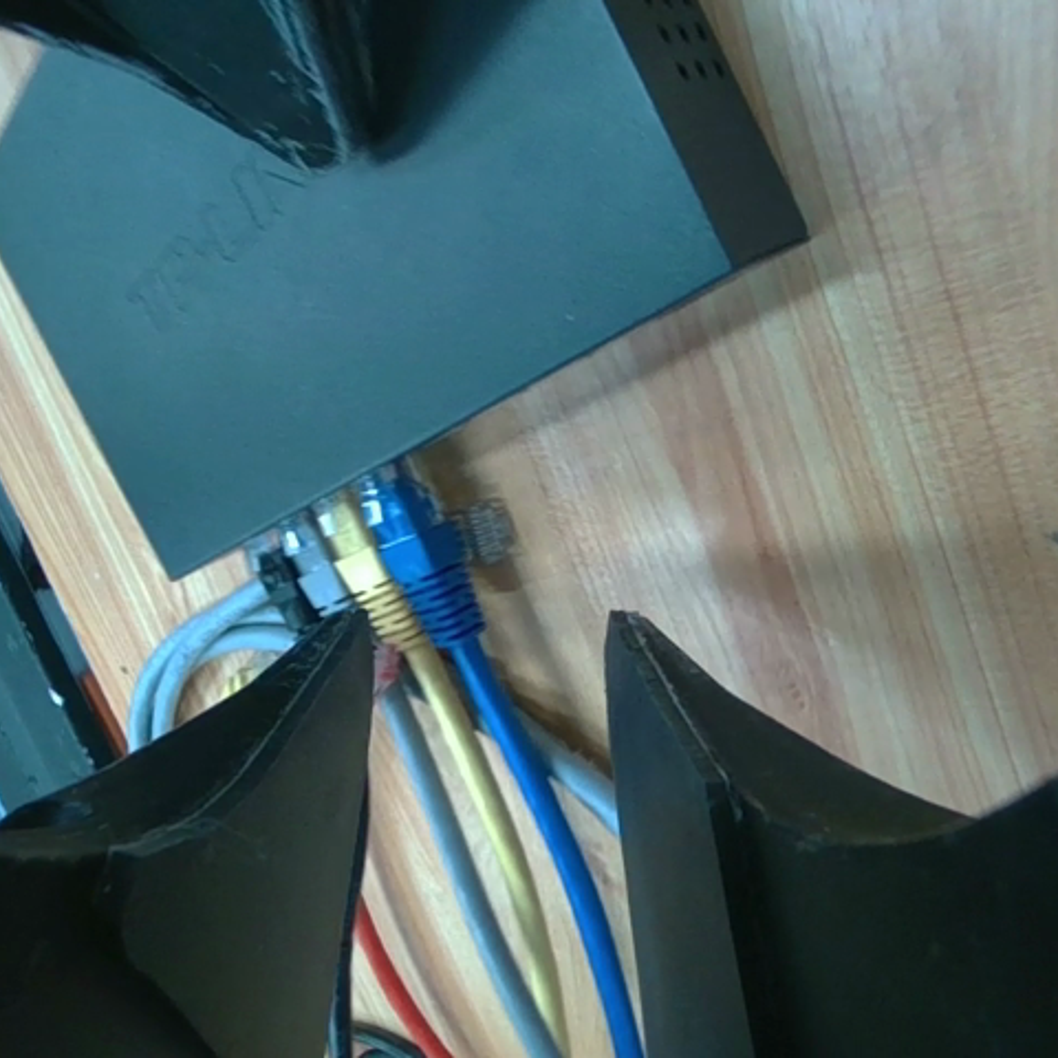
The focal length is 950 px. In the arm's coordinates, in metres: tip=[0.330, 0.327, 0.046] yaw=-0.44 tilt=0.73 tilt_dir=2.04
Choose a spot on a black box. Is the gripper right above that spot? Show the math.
Black box: pixel (287, 314)
Going straight down, the gripper lands at: (593, 551)
Error right in the picture ≈ -0.049 m
Error up in the picture ≈ 0.042 m
Picture right, in the arm's axes = (cos(yaw), sin(yaw)) = (cos(-0.44), sin(-0.44)) = (0.905, -0.426)
Picture up, in the arm's axes = (-sin(yaw), cos(yaw)) = (0.426, 0.905)
Move = error right × picture right + error up × picture up = -0.049 × (0.905, -0.426) + 0.042 × (0.426, 0.905) = (-0.026, 0.059) m
New position = tip + move = (0.330, 0.327) + (-0.026, 0.059) = (0.304, 0.386) m
Length of the move = √((-0.026)² + 0.059²) = 0.064 m
Lined up (within 0.02 m)? 0.064 ≥ 0.02, so no
